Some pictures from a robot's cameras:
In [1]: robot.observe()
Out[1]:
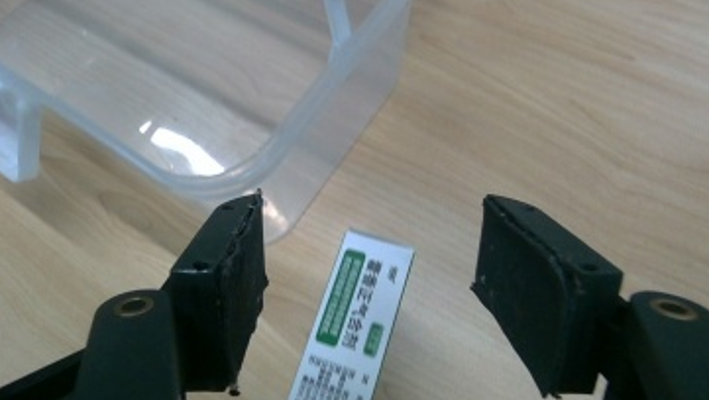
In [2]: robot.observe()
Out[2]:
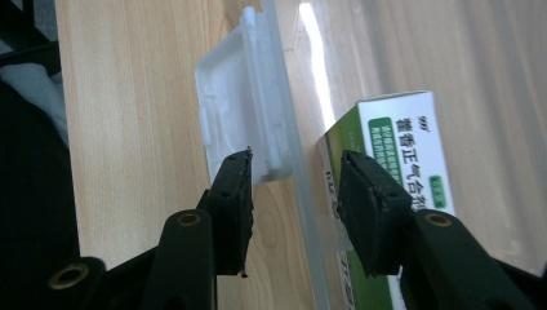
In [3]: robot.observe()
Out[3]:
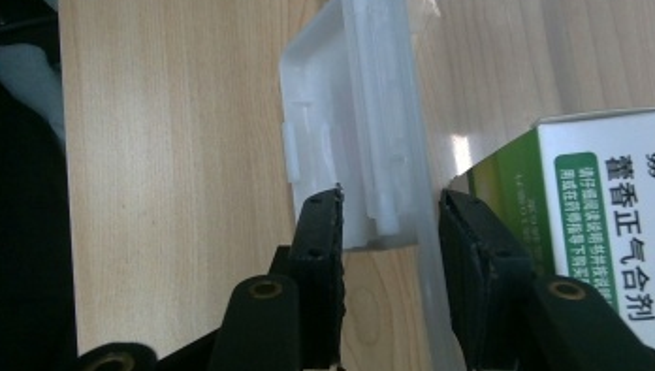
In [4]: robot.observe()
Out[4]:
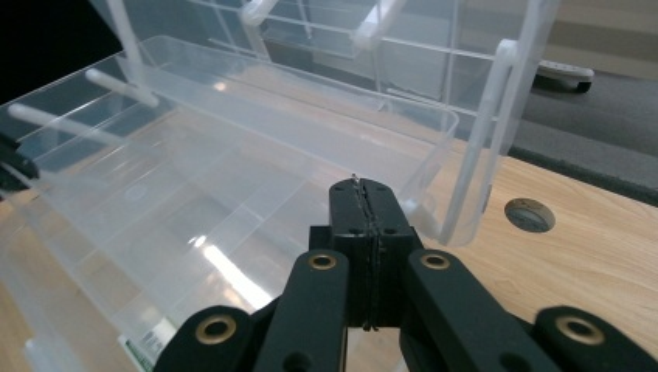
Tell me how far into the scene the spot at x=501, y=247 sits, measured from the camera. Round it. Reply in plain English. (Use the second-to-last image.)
It's 3 inches away.
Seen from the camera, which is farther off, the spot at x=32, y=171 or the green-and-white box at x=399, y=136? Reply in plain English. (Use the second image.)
The spot at x=32, y=171 is further.
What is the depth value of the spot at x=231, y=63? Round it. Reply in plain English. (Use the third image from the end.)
Around 5 inches.
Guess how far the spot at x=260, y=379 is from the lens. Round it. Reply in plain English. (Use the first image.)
9 inches from the camera.
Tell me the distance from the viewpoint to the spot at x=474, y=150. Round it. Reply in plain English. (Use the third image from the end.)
Maybe 8 inches.
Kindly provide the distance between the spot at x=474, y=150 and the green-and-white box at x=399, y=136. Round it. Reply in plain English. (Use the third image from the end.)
Close to 5 inches.
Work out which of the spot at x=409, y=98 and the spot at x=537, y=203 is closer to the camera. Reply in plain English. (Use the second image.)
The spot at x=409, y=98, by the look of it.
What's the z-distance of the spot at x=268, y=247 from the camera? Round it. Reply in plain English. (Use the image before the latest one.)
About 7 inches.
